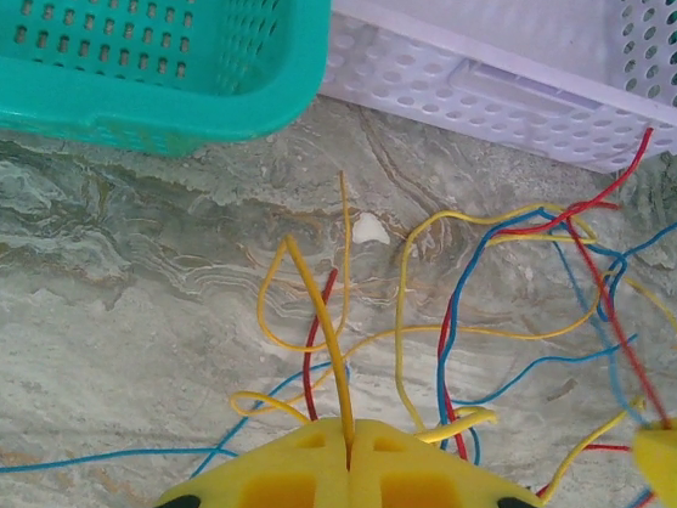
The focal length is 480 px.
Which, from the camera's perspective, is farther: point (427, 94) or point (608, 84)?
point (608, 84)

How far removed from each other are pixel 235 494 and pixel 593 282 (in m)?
0.30

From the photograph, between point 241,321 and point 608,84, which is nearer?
point 241,321

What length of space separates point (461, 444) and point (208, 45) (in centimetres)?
24.6

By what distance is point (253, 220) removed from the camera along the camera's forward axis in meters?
0.24

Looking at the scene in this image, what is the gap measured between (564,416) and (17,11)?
354 mm

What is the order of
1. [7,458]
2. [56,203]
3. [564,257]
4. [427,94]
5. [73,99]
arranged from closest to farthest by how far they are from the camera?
[73,99] → [7,458] → [56,203] → [427,94] → [564,257]

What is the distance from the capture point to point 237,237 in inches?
9.38

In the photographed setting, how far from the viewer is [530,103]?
0.802ft

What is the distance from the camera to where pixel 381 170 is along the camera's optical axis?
0.27 metres

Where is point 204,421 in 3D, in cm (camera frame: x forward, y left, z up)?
(21.4, 6.1, -7.6)

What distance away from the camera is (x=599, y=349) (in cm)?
29.1

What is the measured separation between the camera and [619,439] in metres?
0.28

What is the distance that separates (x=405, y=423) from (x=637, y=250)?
0.20 metres

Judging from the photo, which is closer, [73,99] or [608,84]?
[73,99]

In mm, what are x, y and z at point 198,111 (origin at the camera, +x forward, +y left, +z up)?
(134, 39, 40)

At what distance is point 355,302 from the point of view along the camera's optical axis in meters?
0.25

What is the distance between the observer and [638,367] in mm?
297

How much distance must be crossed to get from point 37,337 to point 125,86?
0.13 meters

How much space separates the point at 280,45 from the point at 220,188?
0.10 m

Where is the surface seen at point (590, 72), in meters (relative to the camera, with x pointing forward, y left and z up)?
(0.339, -0.179, 0.129)

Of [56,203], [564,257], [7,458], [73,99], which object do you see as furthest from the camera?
[564,257]

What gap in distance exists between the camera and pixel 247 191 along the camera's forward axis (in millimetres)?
245
